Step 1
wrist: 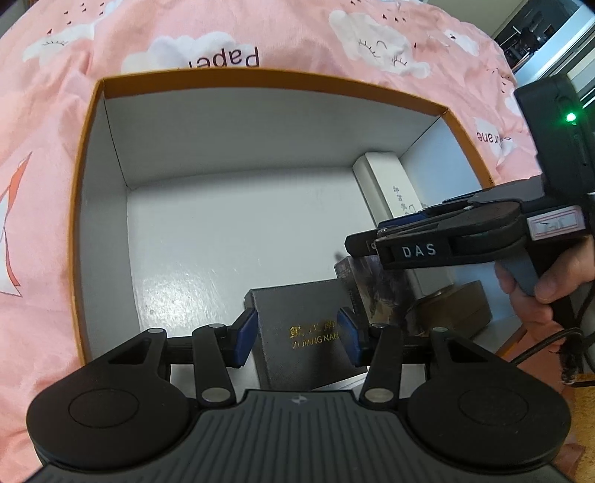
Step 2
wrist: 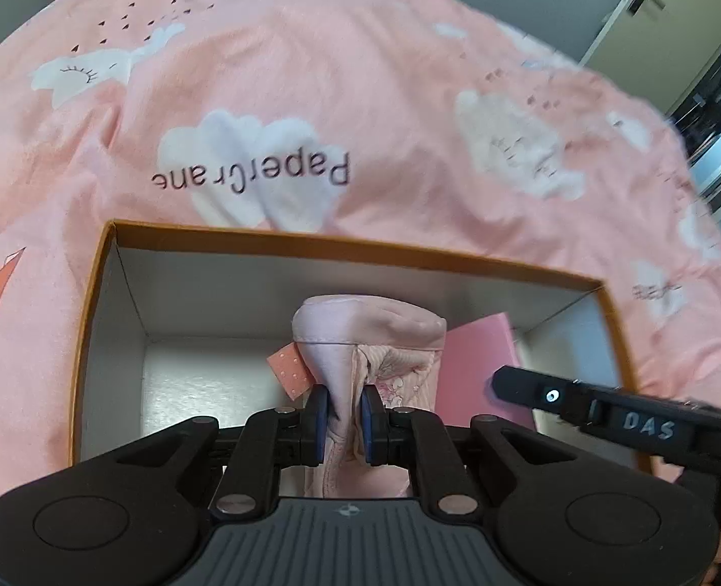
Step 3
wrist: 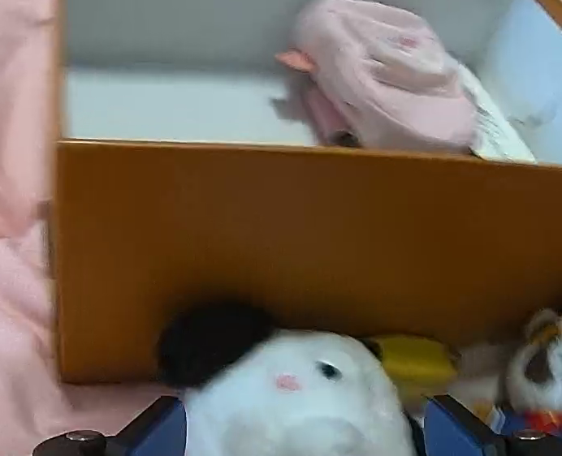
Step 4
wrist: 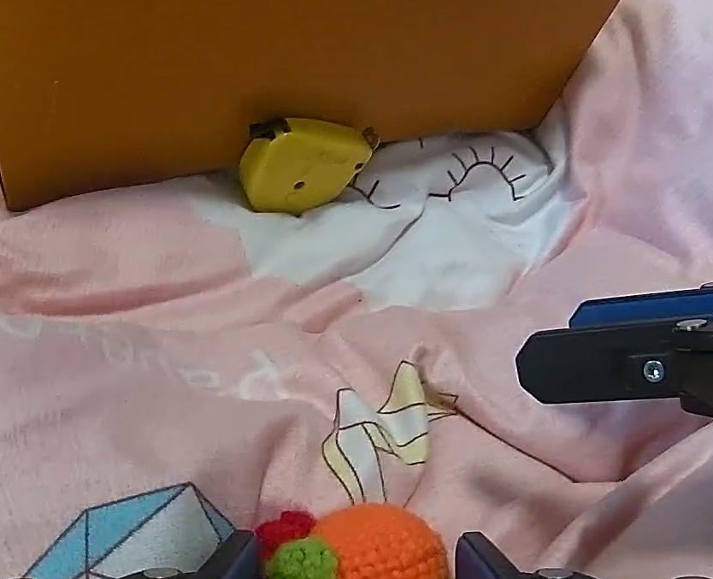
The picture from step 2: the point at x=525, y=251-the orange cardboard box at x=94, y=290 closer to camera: The orange cardboard box at x=94, y=290
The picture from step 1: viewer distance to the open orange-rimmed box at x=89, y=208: 99 millimetres
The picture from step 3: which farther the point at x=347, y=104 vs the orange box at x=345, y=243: The point at x=347, y=104
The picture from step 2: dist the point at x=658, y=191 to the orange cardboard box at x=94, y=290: 837 millimetres
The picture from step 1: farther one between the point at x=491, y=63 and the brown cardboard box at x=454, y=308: The point at x=491, y=63
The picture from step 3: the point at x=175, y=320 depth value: 187 millimetres
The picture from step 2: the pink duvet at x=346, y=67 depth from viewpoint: 285 millimetres
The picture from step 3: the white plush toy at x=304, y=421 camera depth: 160 millimetres
